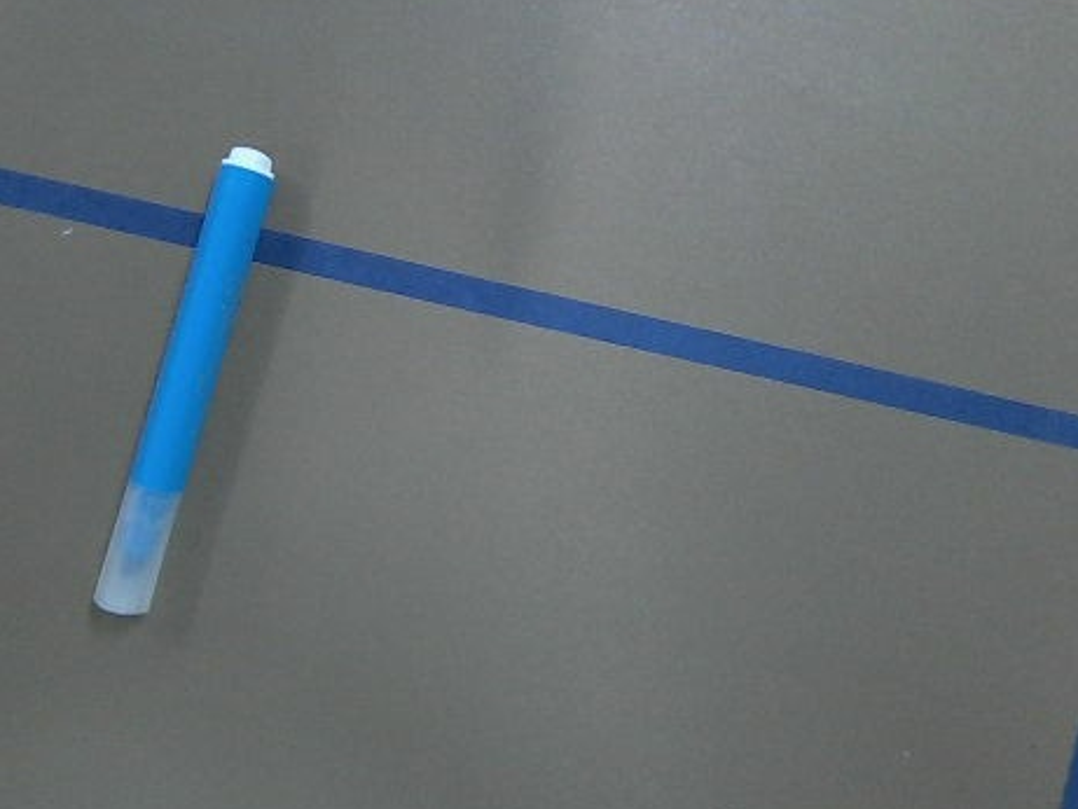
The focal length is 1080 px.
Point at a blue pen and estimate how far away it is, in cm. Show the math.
Position in the image: (188, 386)
Edge pixels: (118, 614), (254, 149)
Span in pixels = √((254 - 118)² + (614 - 149)²) = 484 px
True span ≈ 13.4 cm
Depth = focal length · true span / span in pixels = 1080 · 13.4 / 484 = 29.9 cm
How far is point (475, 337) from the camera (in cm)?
31.4
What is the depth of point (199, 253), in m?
0.300
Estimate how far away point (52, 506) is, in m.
0.309
